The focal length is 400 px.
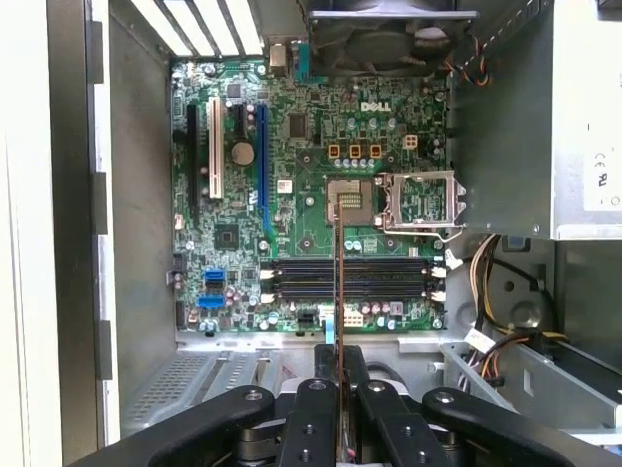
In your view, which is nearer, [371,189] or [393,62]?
[393,62]

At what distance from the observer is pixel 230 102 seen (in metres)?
0.339

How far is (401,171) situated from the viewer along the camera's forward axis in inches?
13.86

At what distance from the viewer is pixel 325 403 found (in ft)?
0.340

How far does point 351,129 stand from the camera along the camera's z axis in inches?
13.82

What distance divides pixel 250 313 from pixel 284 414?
254mm

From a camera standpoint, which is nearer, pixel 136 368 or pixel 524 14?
pixel 524 14

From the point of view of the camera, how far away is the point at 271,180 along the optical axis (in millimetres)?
353

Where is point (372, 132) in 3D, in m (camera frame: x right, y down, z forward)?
(0.055, -0.090, 0.351)

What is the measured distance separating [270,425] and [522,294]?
338 millimetres

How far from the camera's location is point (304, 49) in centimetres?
31.8

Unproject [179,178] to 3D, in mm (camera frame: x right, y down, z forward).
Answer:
(-117, -49, 352)

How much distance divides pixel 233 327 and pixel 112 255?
0.571 feet

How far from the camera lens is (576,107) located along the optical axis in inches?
8.29

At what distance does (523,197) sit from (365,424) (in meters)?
0.194

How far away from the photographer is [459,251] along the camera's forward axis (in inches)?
14.38

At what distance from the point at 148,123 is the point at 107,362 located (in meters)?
0.187

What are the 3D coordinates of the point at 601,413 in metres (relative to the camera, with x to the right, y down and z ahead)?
(0.168, 0.104, 0.226)

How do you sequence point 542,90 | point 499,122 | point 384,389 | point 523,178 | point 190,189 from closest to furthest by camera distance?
1. point 384,389
2. point 542,90
3. point 523,178
4. point 499,122
5. point 190,189

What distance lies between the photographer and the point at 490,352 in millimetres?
324

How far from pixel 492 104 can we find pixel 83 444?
33.0 cm

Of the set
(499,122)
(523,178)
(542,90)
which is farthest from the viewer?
(499,122)
